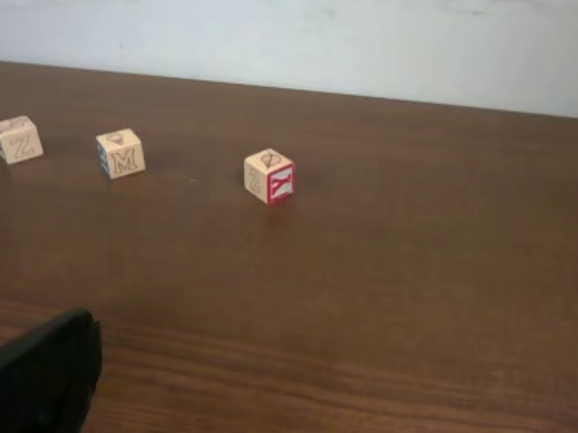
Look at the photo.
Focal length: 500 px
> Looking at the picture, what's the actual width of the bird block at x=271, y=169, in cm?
4.1 centimetres
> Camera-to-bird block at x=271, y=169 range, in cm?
40.8 centimetres
